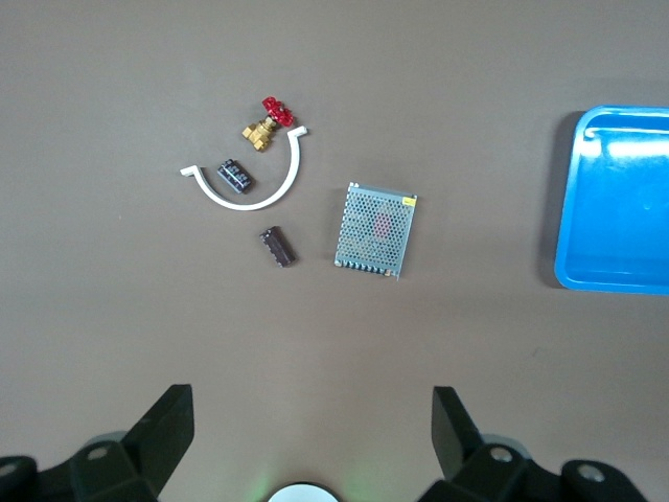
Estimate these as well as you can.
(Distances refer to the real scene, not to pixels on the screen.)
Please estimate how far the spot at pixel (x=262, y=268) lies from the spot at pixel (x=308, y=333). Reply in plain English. It comes to 13.0 centimetres.
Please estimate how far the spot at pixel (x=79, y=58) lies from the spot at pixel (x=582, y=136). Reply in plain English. It comes to 74.7 centimetres.
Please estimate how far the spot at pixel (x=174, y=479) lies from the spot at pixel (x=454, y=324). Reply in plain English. It comes to 57.0 centimetres.
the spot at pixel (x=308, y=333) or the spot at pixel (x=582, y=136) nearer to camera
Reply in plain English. The spot at pixel (x=582, y=136) is the nearer one.
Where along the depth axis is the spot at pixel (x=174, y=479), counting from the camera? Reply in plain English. 72.6 centimetres.
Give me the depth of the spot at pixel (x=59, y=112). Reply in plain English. Looks like 62.4 centimetres.
